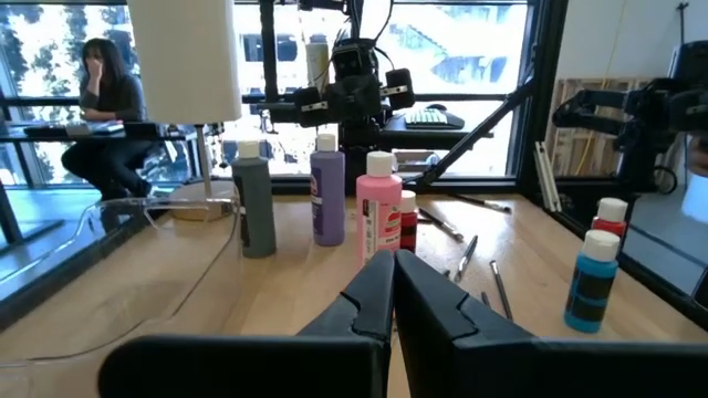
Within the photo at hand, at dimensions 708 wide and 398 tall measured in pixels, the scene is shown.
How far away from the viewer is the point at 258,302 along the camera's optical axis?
40.8 cm

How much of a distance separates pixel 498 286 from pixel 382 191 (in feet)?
0.631

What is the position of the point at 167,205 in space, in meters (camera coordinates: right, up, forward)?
(-0.347, -0.005, 0.652)

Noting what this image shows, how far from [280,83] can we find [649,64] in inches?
139.59

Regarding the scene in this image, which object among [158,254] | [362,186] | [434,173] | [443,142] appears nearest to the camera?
[362,186]

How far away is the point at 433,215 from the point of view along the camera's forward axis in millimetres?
656

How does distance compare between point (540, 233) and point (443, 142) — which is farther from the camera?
point (443, 142)

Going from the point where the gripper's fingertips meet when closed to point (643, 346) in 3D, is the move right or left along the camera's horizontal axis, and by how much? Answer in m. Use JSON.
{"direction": "right", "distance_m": 0.018}

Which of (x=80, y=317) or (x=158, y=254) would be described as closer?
(x=80, y=317)

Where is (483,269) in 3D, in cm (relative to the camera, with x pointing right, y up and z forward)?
(16.8, -8.8, 47.4)

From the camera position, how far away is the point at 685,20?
303.9 cm

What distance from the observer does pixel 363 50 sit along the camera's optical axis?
22.26 inches

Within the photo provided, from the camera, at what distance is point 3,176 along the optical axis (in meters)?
3.206

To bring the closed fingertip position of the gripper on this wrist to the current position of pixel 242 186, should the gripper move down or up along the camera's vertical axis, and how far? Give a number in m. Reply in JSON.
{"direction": "up", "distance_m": 0.040}

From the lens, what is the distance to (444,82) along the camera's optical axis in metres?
3.453

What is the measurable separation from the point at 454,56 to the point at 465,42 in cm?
15.6

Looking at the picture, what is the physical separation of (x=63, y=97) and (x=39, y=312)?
364.3 centimetres

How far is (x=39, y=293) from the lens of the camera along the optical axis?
1.333ft

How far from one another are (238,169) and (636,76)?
13.030 ft

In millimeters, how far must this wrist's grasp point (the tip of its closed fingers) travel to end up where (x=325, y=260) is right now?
399

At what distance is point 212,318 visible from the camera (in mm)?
345

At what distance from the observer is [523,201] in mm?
722

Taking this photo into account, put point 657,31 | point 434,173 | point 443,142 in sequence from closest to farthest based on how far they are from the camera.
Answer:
point 434,173 < point 443,142 < point 657,31

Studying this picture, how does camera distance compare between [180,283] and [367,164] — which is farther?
[180,283]

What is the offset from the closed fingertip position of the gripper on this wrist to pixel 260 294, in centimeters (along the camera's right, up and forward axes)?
(-12.4, -9.0, 31.3)

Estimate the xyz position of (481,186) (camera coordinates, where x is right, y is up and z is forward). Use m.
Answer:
(0.268, 0.035, 0.771)

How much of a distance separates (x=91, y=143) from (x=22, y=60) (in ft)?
5.690
